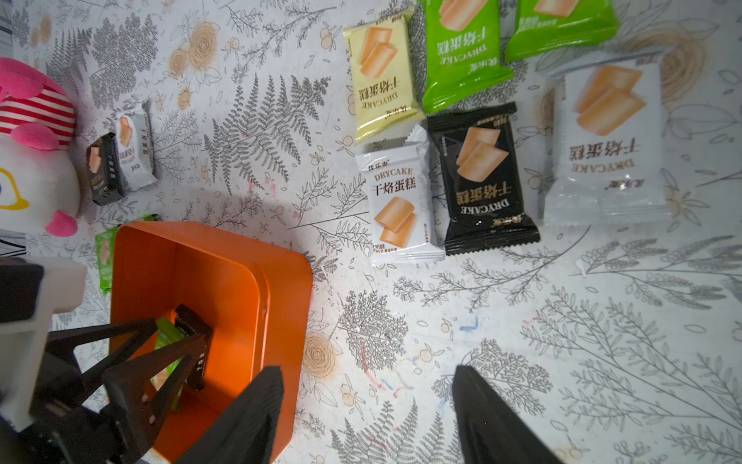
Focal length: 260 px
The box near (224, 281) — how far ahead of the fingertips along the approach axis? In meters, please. For the fingertips to be even with the box near (224, 281), the arm must advance 0.156m.
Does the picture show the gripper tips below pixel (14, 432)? No.
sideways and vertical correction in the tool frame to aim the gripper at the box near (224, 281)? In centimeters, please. To line the gripper up with the box near (224, 281) in its own frame, it should move 15.0cm to the left and 7.6cm down.
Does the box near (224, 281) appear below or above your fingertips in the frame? The box near (224, 281) appears above the fingertips in the frame.
